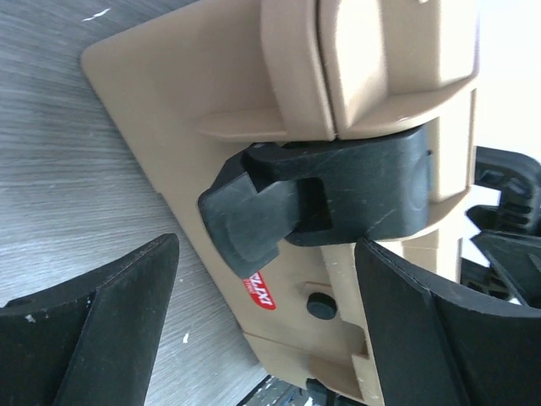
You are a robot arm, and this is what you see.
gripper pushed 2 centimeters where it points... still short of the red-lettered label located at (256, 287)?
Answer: Yep
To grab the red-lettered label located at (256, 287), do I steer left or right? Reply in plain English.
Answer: The lateral correction needed for the red-lettered label located at (256, 287) is to the left.
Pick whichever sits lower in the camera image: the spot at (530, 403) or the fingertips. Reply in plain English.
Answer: The spot at (530, 403) is lower in the camera image.
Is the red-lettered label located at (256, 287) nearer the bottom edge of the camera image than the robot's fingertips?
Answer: Yep.
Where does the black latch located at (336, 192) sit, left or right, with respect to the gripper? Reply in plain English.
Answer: With respect to the fingers, the black latch located at (336, 192) is located on the right.
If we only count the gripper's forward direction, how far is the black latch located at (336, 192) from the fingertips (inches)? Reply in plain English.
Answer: The forward offset of the black latch located at (336, 192) from the gripper's fingertips along the gripper's pointing direction is 0.2 inches.
